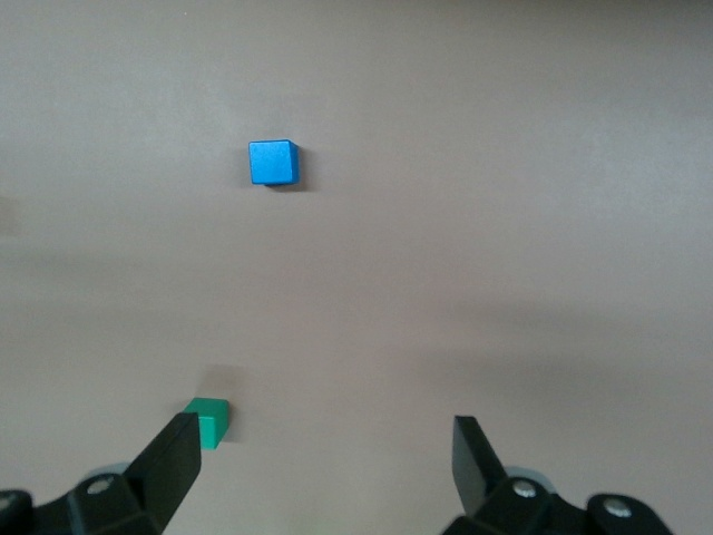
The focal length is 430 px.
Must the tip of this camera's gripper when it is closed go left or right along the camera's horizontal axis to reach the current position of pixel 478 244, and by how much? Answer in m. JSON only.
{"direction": "right", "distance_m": 0.167}

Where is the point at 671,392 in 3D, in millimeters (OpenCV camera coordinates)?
(435, 173, 596)

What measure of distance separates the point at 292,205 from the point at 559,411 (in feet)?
1.543

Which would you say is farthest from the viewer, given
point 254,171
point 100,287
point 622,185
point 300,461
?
point 300,461

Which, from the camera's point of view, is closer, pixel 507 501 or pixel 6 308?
pixel 507 501

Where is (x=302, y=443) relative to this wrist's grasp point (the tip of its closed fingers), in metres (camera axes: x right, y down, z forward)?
(-0.073, 0.195, 0.467)

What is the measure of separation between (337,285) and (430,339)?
14.8 cm

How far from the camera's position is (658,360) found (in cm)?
58.8

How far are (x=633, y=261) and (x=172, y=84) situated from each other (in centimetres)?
63.7

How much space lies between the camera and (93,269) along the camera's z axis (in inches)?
23.20

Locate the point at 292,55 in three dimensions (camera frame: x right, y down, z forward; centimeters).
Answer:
(-8.2, -26.3, 52.7)

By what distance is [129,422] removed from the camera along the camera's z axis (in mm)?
633

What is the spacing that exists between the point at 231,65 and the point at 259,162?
5.30 inches

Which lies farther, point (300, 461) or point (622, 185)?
point (300, 461)

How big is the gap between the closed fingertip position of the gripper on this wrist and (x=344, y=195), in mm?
424

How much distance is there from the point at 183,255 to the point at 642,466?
0.717 metres

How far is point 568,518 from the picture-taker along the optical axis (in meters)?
0.101

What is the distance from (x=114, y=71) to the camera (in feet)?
1.764

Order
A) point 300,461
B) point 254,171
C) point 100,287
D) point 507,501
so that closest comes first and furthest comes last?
1. point 507,501
2. point 254,171
3. point 100,287
4. point 300,461

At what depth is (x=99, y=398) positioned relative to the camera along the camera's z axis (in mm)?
627

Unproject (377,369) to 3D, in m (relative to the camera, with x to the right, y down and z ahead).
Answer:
(0.025, 0.140, 0.604)

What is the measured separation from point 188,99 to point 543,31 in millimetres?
443

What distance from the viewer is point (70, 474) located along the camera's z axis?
2.143 feet

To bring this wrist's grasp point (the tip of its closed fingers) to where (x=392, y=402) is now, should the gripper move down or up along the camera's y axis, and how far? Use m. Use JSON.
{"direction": "down", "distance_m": 0.130}

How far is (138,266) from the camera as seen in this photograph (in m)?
0.587

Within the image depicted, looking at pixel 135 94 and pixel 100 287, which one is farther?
pixel 100 287

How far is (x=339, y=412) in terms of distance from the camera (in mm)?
619
